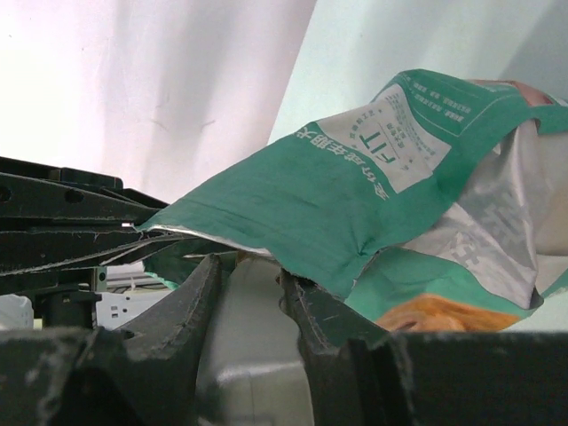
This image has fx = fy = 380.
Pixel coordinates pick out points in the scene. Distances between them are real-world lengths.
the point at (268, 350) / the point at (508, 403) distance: 2 inches
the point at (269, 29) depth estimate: 27 inches
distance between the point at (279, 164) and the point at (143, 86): 23 inches
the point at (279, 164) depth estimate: 7 inches
